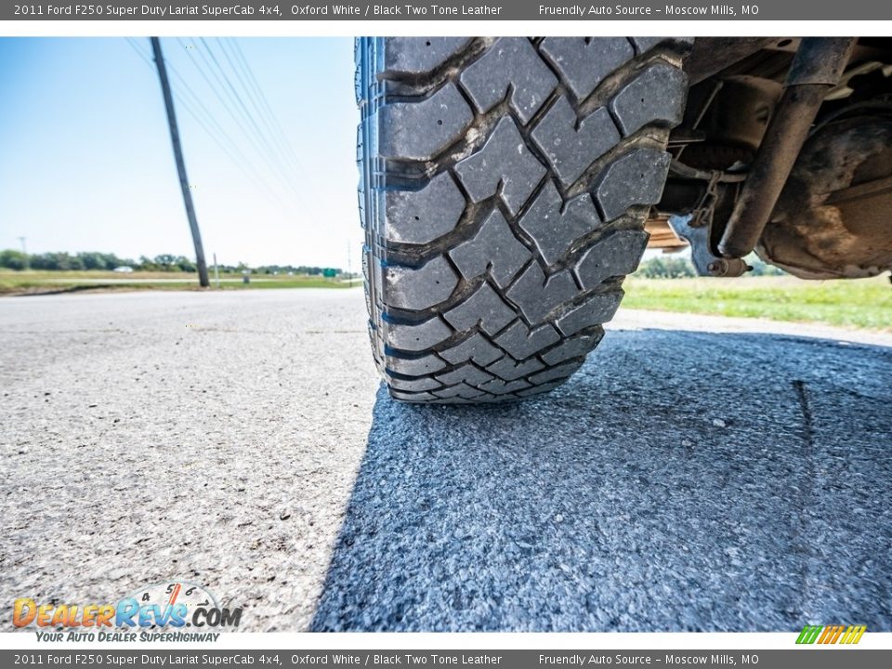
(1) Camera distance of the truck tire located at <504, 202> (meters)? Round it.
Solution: 0.40 meters
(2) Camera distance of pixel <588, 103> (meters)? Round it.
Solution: 0.38 meters
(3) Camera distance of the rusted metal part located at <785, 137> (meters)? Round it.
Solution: 0.52 meters
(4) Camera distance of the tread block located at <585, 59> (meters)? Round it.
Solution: 0.37 meters
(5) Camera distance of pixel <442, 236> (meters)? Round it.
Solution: 0.41 meters
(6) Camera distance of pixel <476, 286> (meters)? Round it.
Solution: 0.44 meters
